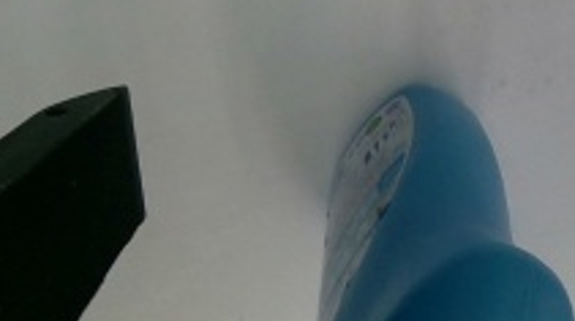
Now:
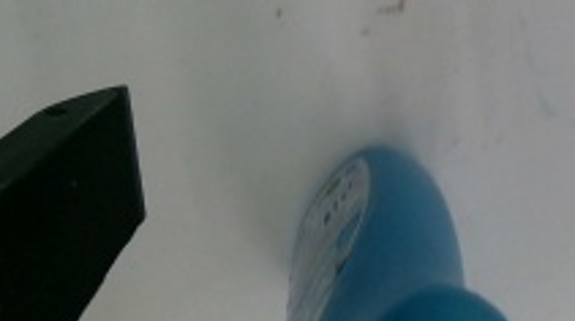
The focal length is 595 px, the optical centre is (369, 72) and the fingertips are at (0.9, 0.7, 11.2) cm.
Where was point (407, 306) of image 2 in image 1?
[454, 265]
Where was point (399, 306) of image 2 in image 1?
[445, 264]
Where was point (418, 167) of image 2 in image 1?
[463, 108]
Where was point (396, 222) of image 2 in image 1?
[441, 169]
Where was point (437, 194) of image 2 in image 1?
[483, 139]
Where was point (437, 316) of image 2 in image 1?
[486, 278]
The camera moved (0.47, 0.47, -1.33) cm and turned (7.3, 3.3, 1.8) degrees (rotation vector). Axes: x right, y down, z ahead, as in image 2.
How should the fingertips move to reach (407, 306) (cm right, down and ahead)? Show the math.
In image 1: (454, 265)
Lens distortion: small
Without the rotation = (454, 265) rotated by (-7.3, -3.3, -1.8) degrees = (430, 349)
Parallax in y = 349 - 306 = 43 px
Pixels from centre = 349 - 72 = 277 px
Depth = (focal length * move down - pixels from centre * move ahead) / parallax = (595 * 0.47 - 277 * (-1.33)) / 43 = (279.65 - (-368.41)) / 43 = 648.06 / 43 = 15.1 cm
Right of the camera = (x - centre x) * depth / focal length = (407 - 369) * 15.1 / 595 = 1.0 cm
Down from the camera = (y - centre y) * depth / focal length = (306 - 72) * 15.1 / 595 = 5.9 cm
Offset = (right, down, depth) - fingertips = (1.0, 5.9, 15.1) - (0.9, 0.7, 11.2) = (0.1, 5.2, 3.9) cm
Would closing now pinch that exact spot? no
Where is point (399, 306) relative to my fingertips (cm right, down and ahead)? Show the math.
In image 1: (445, 264)
Lens distortion: small
Without the rotation = (445, 264) rotated by (-7.3, -3.3, -1.8) degrees = (421, 348)
Parallax in y = 348 - 306 = 42 px
Pixels from centre = 348 - 72 = 276 px
Depth = (focal length * move down - pixels from centre * move ahead) / parallax = (595 * 0.47 - 276 * (-1.33)) / 42 = (279.65 - (-367.08)) / 42 = 646.73 / 42 = 15.4 cm
Right of the camera = (x - centre x) * depth / focal length = (399 - 369) * 15.4 / 595 = 0.8 cm
Down from the camera = (y - centre y) * depth / focal length = (306 - 72) * 15.4 / 595 = 6.1 cm
Offset = (right, down, depth) - fingertips = (0.8, 6.1, 15.4) - (0.9, 0.7, 11.2) = (-0.1, 5.4, 4.2) cm
Would closing now pinch that exact spot? no
